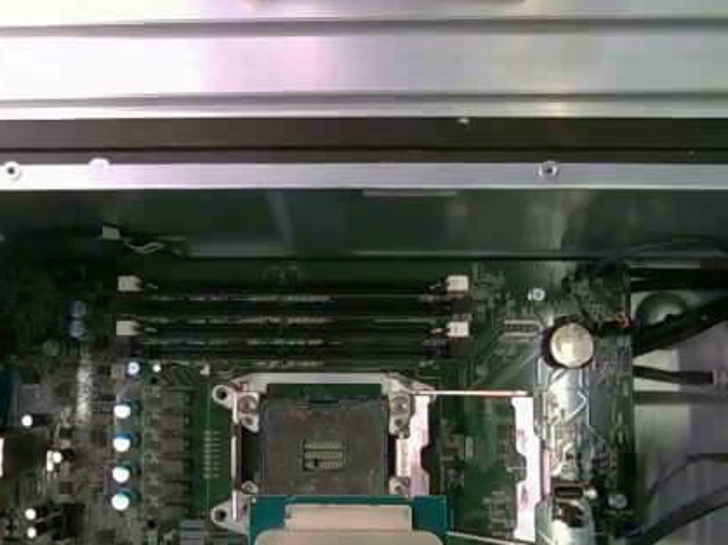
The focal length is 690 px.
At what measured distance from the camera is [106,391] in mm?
310

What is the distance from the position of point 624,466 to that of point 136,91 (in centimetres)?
29.5

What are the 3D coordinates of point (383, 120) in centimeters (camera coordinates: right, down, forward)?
(0.4, -3.8, 18.0)

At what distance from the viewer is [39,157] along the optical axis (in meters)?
0.17

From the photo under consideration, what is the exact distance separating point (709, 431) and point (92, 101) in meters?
0.34

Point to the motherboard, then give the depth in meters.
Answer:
[51, 431], 0.305 meters

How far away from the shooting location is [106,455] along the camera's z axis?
305 mm

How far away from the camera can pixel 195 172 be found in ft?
0.58

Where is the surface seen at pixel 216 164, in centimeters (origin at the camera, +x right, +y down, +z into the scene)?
(-3.8, -2.8, 17.7)

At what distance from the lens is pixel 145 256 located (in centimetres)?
31.5

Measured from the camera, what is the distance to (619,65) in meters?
0.36

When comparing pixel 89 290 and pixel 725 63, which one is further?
pixel 725 63

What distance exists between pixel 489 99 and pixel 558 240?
9.6cm

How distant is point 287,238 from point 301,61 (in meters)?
0.11

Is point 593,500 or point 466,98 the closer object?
point 593,500

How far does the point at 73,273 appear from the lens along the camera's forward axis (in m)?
0.32

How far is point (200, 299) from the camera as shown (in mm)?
317
